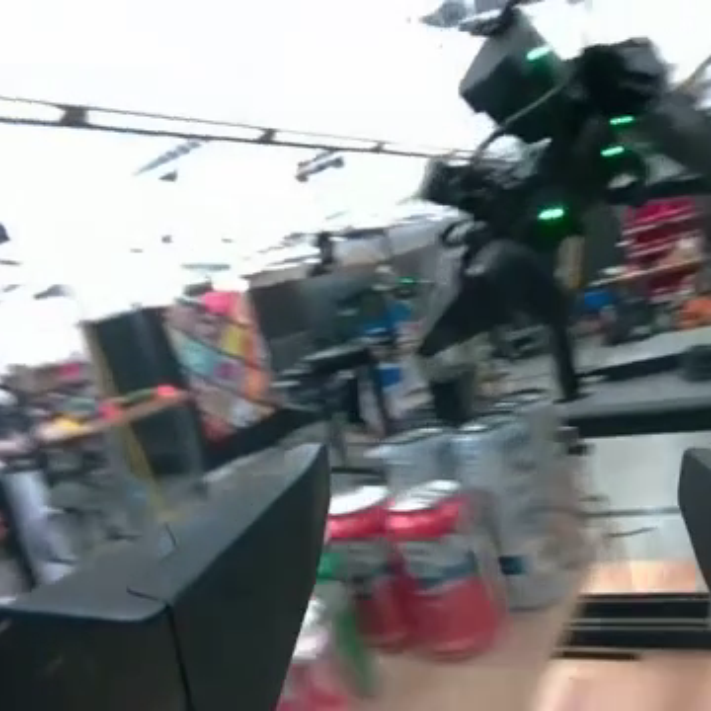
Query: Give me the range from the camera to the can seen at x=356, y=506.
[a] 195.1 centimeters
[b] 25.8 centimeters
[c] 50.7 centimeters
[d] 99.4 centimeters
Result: [c]
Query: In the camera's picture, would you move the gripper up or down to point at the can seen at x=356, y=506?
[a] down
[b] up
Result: [a]
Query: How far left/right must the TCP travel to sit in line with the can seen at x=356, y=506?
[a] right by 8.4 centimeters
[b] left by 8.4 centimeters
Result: [b]
